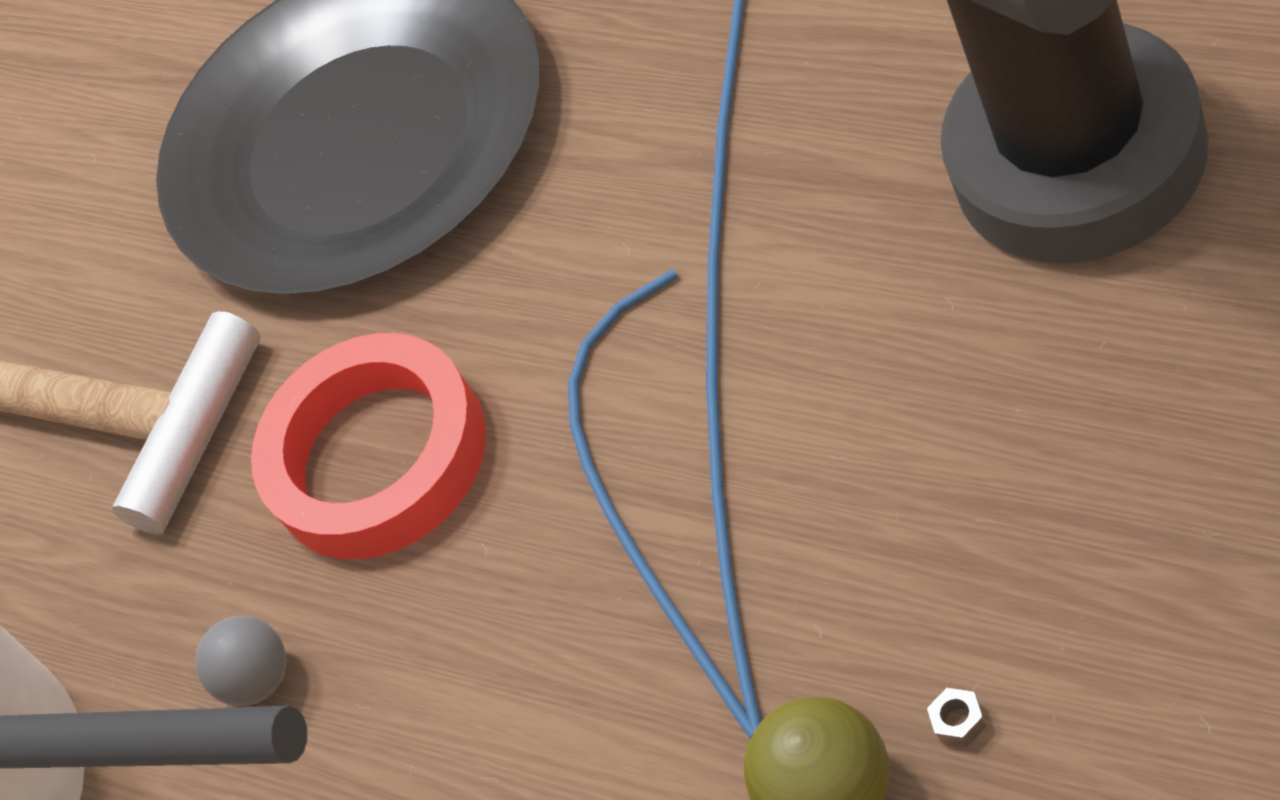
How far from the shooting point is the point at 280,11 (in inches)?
51.55

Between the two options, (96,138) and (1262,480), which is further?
(96,138)

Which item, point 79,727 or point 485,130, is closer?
point 79,727

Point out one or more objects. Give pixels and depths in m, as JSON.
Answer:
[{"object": "plate", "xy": [343, 136], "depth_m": 1.264}]

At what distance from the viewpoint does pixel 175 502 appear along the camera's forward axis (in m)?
1.163

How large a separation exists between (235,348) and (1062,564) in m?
0.422

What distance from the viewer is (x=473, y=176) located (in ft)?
3.956

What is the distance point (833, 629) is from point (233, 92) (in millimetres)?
478

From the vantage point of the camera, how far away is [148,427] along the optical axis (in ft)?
3.869

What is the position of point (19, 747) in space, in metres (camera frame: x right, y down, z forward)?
(-0.253, 0.142, 1.002)

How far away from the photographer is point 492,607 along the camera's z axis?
108.4 centimetres

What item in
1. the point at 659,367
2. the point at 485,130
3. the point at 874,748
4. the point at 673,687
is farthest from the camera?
the point at 485,130

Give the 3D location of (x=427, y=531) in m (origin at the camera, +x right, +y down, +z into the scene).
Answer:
(-0.097, 0.060, 1.115)

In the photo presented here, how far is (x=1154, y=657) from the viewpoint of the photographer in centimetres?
96.8

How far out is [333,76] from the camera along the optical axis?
129.0 cm

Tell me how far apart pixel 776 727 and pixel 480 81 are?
1.437 ft

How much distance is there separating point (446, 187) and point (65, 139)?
0.253m

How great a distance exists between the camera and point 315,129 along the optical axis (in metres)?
1.273
